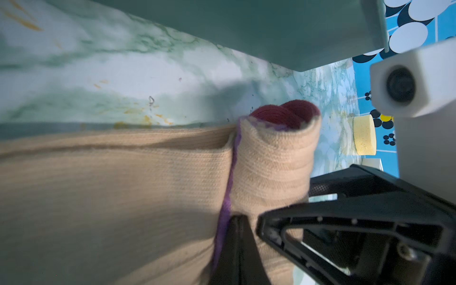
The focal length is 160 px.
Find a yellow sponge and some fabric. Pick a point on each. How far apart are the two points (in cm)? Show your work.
Yellow sponge: pixel (364, 137), depth ≈ 40.3 cm
Fabric: pixel (111, 201), depth ≈ 6.4 cm
Difference in the image plane ≈ 37.1 cm
Depth difference = 40.3 − 6.4 = 33.9 cm
Straight-line distance = √(difference in the image plane² + depth difference²) = √(37.1² + 33.9²) = 50.3 cm
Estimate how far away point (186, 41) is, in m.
0.095
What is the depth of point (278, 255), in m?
0.089
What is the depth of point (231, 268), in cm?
6.0
